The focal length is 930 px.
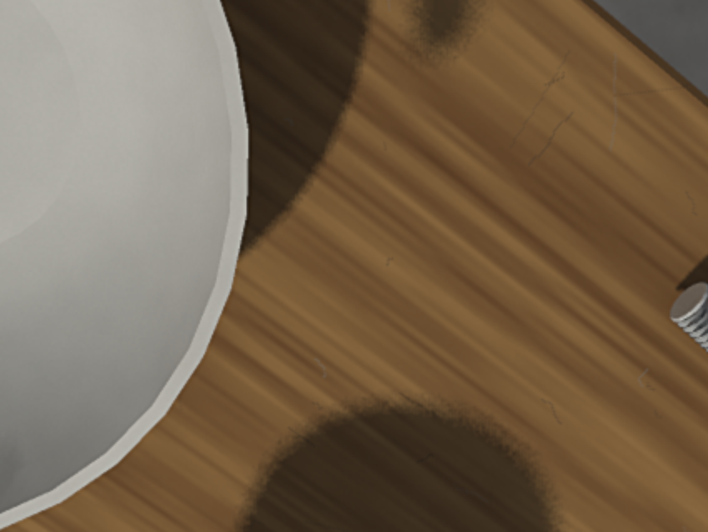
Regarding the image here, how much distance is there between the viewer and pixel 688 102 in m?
0.209

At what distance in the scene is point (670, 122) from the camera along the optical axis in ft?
0.690

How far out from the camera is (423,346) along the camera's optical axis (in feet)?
0.760

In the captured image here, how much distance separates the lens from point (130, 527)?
10.00 inches

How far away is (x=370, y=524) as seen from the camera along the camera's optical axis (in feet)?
0.812

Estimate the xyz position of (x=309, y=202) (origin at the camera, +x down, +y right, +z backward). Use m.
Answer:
(-0.015, -0.011, -0.224)

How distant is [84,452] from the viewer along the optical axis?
192 mm

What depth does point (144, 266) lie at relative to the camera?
0.690 feet

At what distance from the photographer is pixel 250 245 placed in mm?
228

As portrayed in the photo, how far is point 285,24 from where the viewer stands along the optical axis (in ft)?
0.697
